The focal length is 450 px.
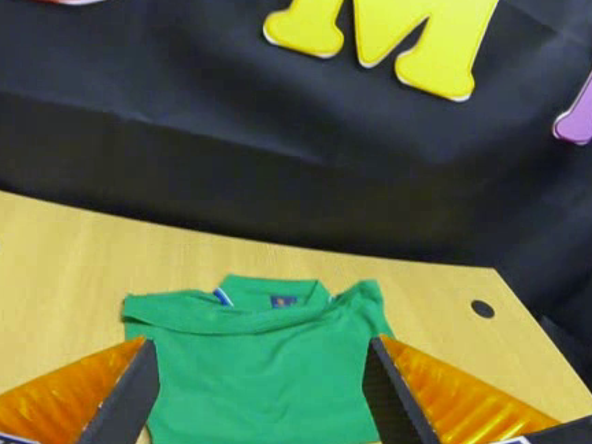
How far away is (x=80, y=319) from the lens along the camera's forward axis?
1.465 ft

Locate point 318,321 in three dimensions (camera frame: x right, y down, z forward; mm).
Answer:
(31, 153, 577)

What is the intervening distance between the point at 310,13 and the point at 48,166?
1.460ft

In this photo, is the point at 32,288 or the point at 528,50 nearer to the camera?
the point at 32,288

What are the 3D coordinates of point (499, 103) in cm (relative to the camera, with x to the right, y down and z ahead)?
(33.2, -20.7, 63.0)

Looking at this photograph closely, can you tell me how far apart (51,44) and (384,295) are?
63.8cm

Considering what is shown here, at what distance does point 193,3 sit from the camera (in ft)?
1.551

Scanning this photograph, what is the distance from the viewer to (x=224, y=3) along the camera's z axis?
480 mm

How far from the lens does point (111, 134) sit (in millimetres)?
553

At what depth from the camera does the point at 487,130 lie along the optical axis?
652 mm

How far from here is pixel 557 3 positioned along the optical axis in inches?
21.24

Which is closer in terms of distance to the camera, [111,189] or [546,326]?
[111,189]

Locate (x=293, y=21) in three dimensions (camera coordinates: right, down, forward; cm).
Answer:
(-0.1, -28.8, 50.4)

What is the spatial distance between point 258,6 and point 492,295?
698 mm

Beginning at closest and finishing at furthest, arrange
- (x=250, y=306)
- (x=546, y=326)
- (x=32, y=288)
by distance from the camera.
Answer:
(x=32, y=288)
(x=250, y=306)
(x=546, y=326)

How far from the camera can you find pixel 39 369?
1.200ft

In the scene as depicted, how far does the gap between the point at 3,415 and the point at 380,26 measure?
596 millimetres

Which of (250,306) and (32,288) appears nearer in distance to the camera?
(32,288)

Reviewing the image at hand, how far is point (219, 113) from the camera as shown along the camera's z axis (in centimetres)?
56.3

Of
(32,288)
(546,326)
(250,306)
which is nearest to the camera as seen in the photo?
(32,288)

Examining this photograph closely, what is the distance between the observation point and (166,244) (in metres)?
0.618

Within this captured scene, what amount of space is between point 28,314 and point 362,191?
51.2cm

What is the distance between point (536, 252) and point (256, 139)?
68.9 centimetres
